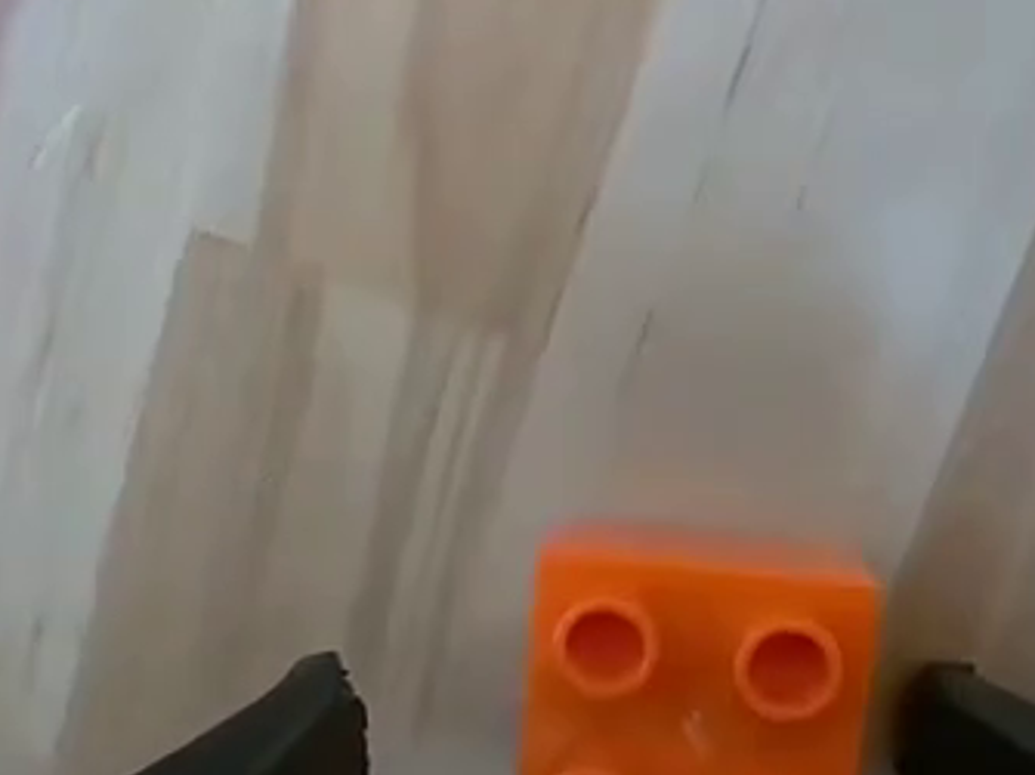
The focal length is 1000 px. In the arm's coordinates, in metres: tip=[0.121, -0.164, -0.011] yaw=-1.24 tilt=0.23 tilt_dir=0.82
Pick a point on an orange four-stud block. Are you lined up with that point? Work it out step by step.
Orange four-stud block: at (693, 748)
Where the gripper would land: (642, 702)
Error right in the picture ≈ 0.005 m
Error up in the picture ≈ 0.002 m
Picture right, in the arm's axes = (cos(yaw), sin(yaw)) = (cos(-1.24), sin(-1.24)) = (0.325, -0.946)
Picture up, in the arm's axes = (-sin(yaw), cos(yaw)) = (0.946, 0.325)
Move = error right * picture right + error up * picture up = 0.005 * (0.325, -0.946) + 0.002 * (0.946, 0.325) = (0.004, -0.004) m
Goal = tip + move = (0.121, -0.164) + (0.004, -0.004) = (0.125, -0.168) m
Length of the move = sqrt(0.004^2 + (-0.004)^2) = 0.006 m
Lined up (within 0.02 m)? 0.006 < 0.02, so yes
